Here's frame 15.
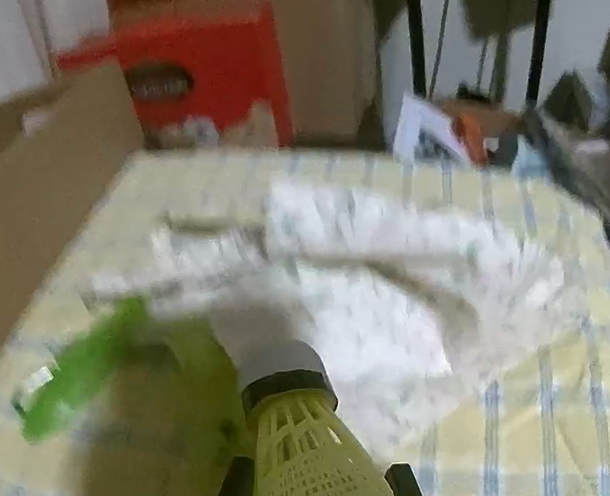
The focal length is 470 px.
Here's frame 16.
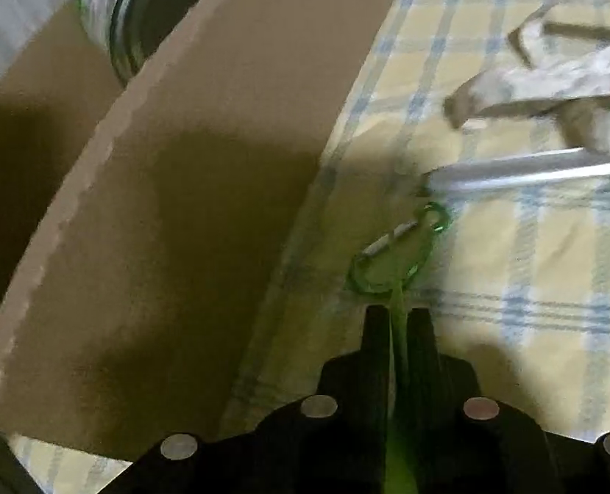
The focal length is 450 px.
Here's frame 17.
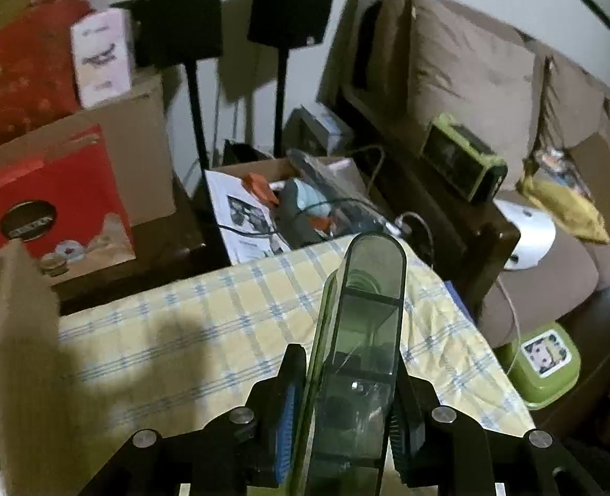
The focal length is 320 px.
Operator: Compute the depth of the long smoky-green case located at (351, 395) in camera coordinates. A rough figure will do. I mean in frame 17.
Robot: Maybe 81 mm.
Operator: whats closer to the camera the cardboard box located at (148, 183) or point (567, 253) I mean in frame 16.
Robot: the cardboard box located at (148, 183)
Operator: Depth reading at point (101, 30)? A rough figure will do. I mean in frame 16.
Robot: Somewhere near 204 mm.
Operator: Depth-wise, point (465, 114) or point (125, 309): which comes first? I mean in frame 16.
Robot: The closer one is point (125, 309).
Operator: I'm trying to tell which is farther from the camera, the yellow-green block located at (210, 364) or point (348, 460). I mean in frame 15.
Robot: The more distant is the yellow-green block located at (210, 364).
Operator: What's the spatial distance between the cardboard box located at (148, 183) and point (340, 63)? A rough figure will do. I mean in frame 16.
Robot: Looks like 126 mm.
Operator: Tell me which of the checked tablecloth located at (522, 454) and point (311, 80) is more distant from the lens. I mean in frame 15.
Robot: I think point (311, 80).
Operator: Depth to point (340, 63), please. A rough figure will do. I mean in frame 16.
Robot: It's 203 mm away.
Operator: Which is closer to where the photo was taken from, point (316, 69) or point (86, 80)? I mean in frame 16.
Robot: Point (316, 69) is in front.
